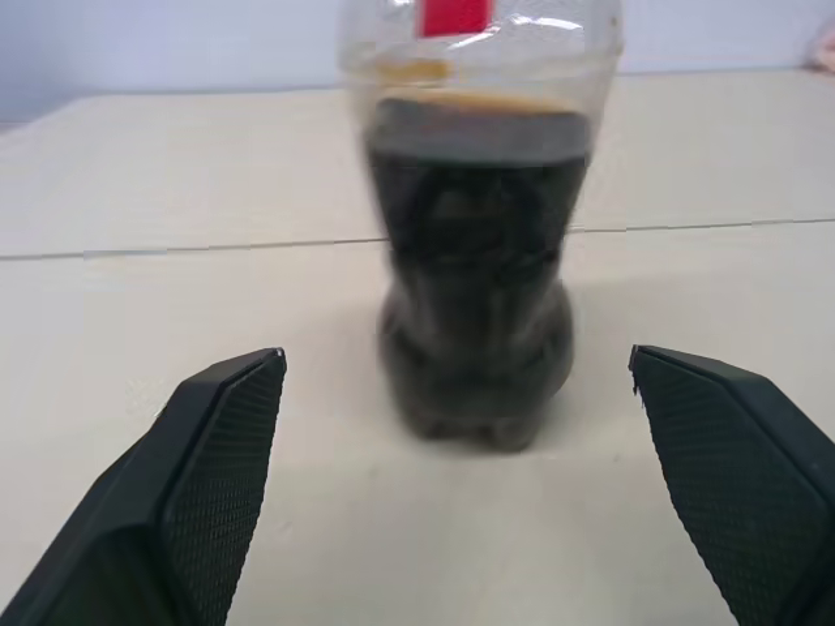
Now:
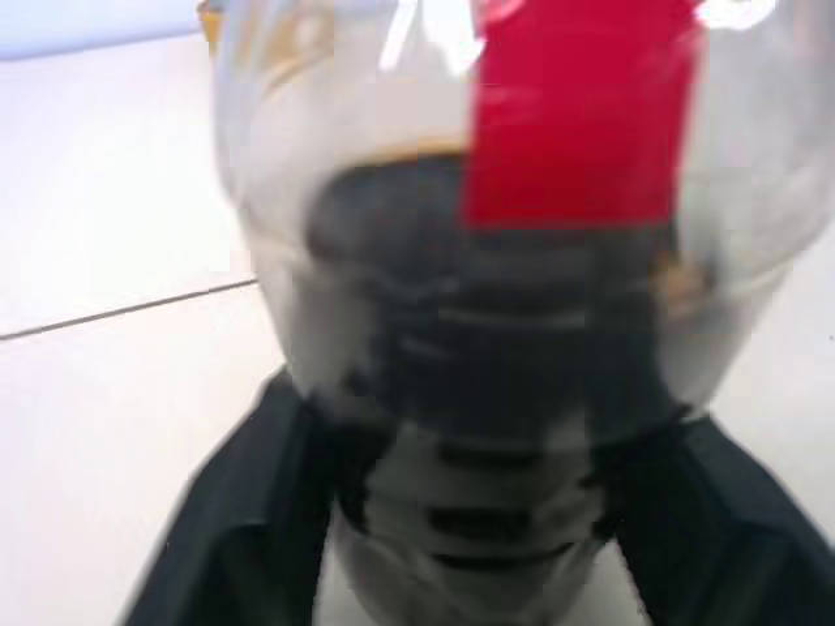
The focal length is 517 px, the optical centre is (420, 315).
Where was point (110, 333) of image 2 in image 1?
[246, 259]
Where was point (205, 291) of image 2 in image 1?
[320, 245]
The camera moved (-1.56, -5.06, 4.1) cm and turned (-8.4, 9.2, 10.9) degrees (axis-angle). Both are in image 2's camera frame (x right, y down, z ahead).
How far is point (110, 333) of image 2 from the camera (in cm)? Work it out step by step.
In image 1: (246, 259)
Lens distortion: small
Corrected for the turn = (246, 259) rotated by (8.4, -9.2, -10.9) degrees = (126, 220)
Parallax in y = 220 - 333 = -113 px
Pixels from centre = 220 - 315 = -95 px
Depth = (focal length * move down - pixels from centre * move ahead) / parallax = (517 * (-5.06) - (-95) * 4.1) / (-113) = (-2616.02 - (-389.5)) / (-113) = -2226.52 / (-113) = 19.7 cm
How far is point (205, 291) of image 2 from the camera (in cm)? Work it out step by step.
In image 1: (320, 245)
Lens distortion: small
Corrected for the turn = (320, 245) rotated by (8.4, -9.2, -10.9) degrees = (206, 191)
Parallax in y = 191 - 291 = -100 px
Pixels from centre = 191 - 315 = -124 px
Depth = (focal length * move down - pixels from centre * move ahead) / parallax = (517 * (-5.06) - (-124) * 4.1) / (-100) = (-2616.02 - (-508.4)) / (-100) = -2107.62 / (-100) = 21.1 cm
